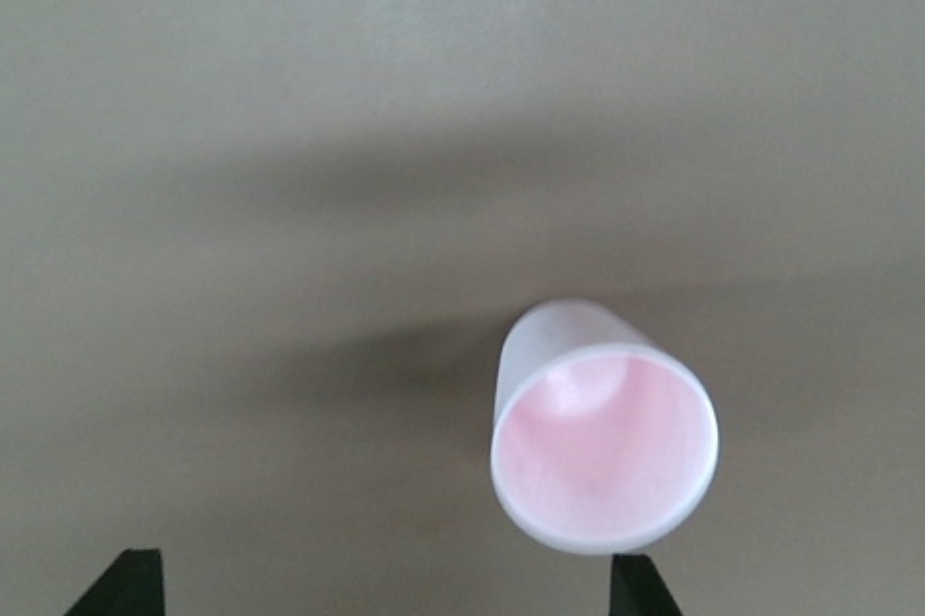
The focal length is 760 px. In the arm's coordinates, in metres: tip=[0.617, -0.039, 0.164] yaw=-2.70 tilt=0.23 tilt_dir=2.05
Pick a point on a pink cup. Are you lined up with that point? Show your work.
Pink cup: pixel (603, 423)
Going straight down, the gripper lands at: (410, 307)
Offset right in the image ~ 0.083 m
Offset up in the image ~ -0.051 m
Image right, in the arm's axes = (cos(yaw), sin(yaw)) = (cos(-2.70), sin(-2.70)) = (-0.904, -0.427)
Image up, in the arm's axes = (-sin(yaw), cos(yaw)) = (0.427, -0.904)
Move = offset right * image right + offset up * image up = 0.083 * (-0.904, -0.427) + (-0.051) * (0.427, -0.904) = (-0.097, 0.011) m
Target = tip + move = (0.617, -0.039) + (-0.097, 0.011) = (0.520, -0.028) m
Length of the move = sqrt((-0.097)**2 + 0.011**2) = 0.098 m
Lined up (within 0.02 m)? 0.098 >= 0.02, so no
